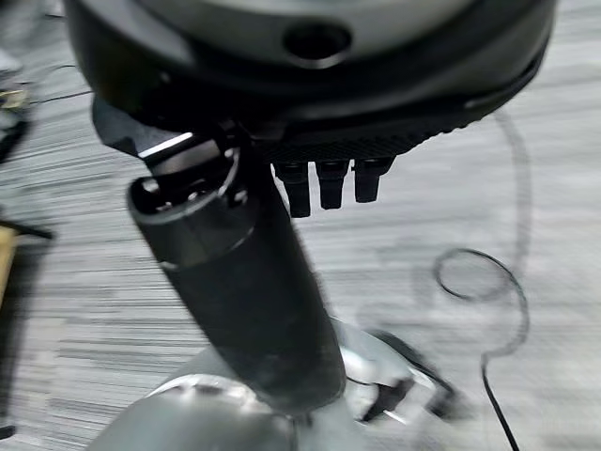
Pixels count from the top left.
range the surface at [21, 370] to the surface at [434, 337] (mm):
1221
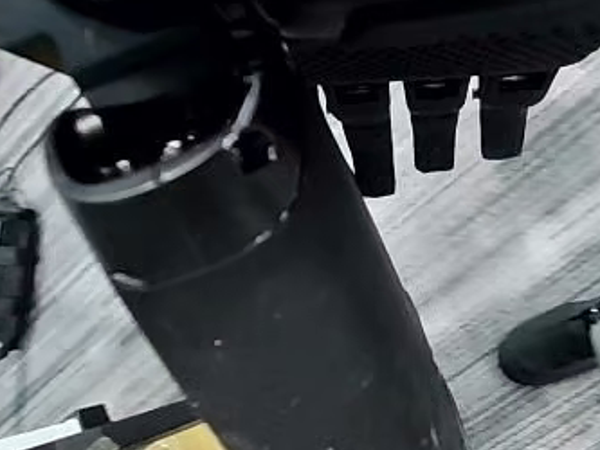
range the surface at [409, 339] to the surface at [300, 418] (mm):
23
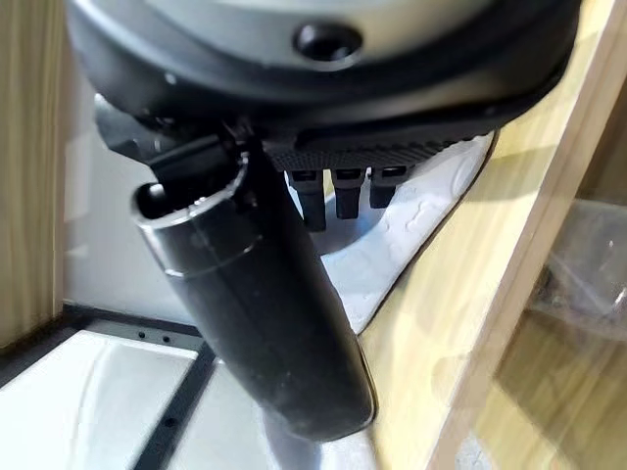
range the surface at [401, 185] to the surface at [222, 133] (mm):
125
